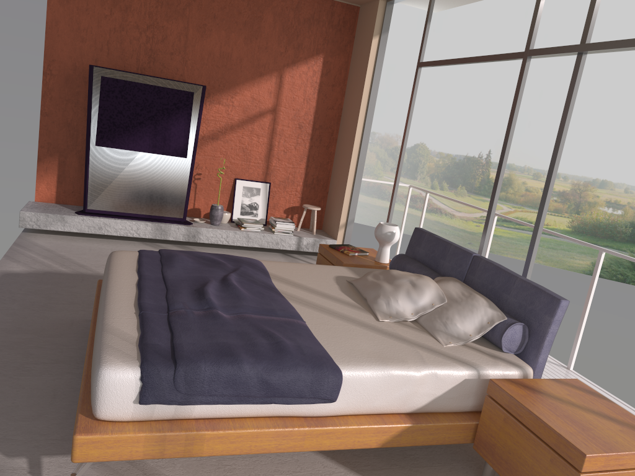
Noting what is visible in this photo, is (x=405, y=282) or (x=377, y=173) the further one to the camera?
(x=377, y=173)

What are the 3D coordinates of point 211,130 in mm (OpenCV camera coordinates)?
(-1279, -1301, 6652)

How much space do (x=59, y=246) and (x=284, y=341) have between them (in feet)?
12.8

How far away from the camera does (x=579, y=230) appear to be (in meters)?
21.4

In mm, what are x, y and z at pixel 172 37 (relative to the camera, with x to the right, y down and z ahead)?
(-1649, -2284, 6262)

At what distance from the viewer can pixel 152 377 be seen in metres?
2.25

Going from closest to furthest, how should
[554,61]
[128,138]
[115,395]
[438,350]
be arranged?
[115,395]
[438,350]
[128,138]
[554,61]

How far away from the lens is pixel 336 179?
7.10 m

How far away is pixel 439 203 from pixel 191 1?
18154mm

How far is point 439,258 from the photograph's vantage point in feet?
13.4

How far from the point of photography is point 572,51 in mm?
3620

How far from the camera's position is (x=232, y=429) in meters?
2.38

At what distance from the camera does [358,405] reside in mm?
2626

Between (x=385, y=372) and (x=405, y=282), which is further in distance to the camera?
(x=405, y=282)

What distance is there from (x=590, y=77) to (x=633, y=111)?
198 centimetres

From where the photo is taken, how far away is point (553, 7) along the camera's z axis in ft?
67.8

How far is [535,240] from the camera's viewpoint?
3.84 m

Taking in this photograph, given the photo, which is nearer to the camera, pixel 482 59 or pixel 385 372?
pixel 385 372

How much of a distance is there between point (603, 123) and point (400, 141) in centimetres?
769

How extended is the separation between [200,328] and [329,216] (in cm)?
467

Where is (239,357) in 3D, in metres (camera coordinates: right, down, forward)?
(-0.34, 0.52, 2.39)

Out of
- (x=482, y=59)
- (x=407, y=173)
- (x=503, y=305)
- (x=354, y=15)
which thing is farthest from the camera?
(x=407, y=173)

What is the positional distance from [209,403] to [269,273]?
1.58 m
